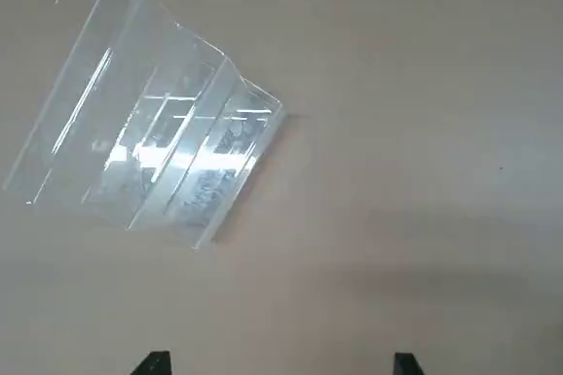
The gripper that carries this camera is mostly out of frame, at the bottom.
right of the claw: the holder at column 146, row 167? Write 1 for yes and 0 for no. 0
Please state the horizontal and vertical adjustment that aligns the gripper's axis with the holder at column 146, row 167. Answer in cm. 19.1 cm left and 9.6 cm up
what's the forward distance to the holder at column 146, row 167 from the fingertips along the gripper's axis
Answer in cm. approx. 31.6 cm
